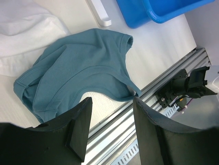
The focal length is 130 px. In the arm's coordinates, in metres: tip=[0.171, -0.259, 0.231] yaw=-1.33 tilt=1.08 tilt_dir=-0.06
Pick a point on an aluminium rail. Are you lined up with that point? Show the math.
Aluminium rail: pixel (113, 132)
Going straight down, the gripper lands at: (74, 100)
Offset right in the picture ≈ 0.122 m
Offset up in the picture ≈ -0.092 m
Picture right, in the arm's axes = (cos(yaw), sin(yaw)) = (cos(-1.33), sin(-1.33)) = (0.238, -0.971)
Picture up, in the arm's axes = (-sin(yaw), cos(yaw)) = (0.971, 0.238)
Move = offset right * picture right + offset up * picture up = 0.122 * (0.238, -0.971) + (-0.092) * (0.971, 0.238) = (-0.060, -0.140) m
New position = tip + move = (0.171, -0.259) + (-0.060, -0.140) = (0.111, -0.399) m
Distance to move = sqrt((-0.060)^2 + (-0.140)^2) = 0.152 m
Lined up (within 0.02 m)? 0.152 >= 0.02, so no
